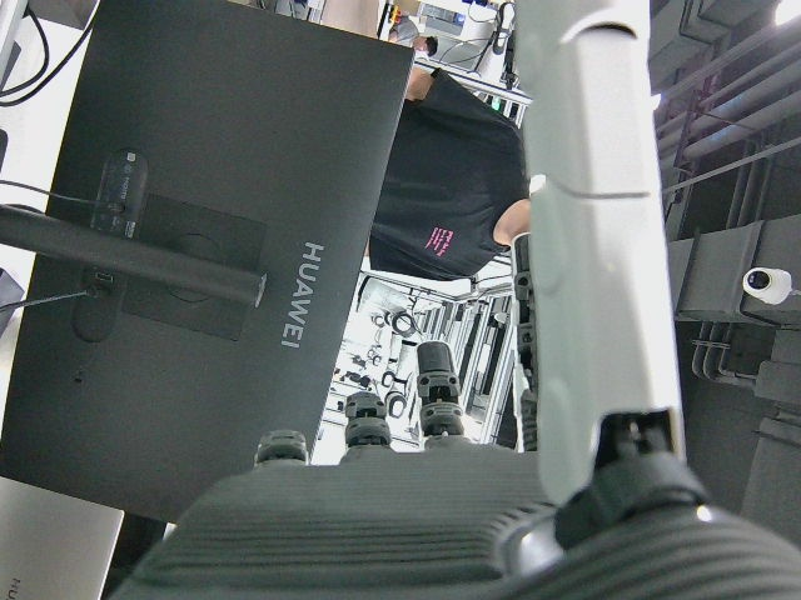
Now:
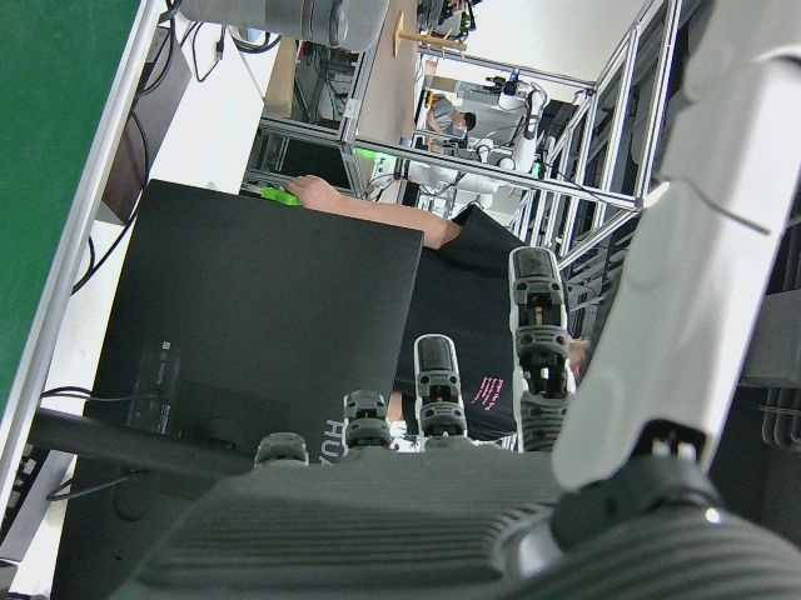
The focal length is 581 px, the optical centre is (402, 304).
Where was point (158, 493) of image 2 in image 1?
[122, 312]
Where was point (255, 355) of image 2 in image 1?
[230, 170]
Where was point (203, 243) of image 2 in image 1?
[173, 45]
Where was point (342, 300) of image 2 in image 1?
[324, 117]
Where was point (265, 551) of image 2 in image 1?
on the gripper
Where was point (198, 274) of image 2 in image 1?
[167, 79]
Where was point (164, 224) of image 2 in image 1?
[129, 22]
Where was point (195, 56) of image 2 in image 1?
out of view
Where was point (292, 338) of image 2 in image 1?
[270, 154]
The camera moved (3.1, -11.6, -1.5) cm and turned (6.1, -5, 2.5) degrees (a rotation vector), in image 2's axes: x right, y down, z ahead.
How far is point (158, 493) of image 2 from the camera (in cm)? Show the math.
Same point in image 1: (122, 312)
Lens distortion: small
Without the rotation = (122, 312) rotated by (-6.1, 5, -2.5) degrees = (182, 384)
Shift in y = 384 - 493 = -109 px
Pixels from centre = 384 - 304 = 80 px
Depth = (focal length * move down - pixels from centre * move ahead) / shift = (581 * (-11.6) - 80 * (-1.5)) / (-109) = (-6739.6 - (-120)) / (-109) = -6619.6 / (-109) = 60.7 cm
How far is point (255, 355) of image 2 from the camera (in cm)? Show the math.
Same point in image 1: (230, 170)
Lens distortion: small
Without the rotation = (230, 170) rotated by (-6.1, 5, -2.5) degrees = (282, 242)
Shift in y = 242 - 355 = -113 px
Pixels from centre = 242 - 304 = -62 px
Depth = (focal length * move down - pixels from centre * move ahead) / shift = (581 * (-11.6) - (-62) * (-1.5)) / (-113) = (-6739.6 - 93) / (-113) = -6832.6 / (-113) = 60.5 cm
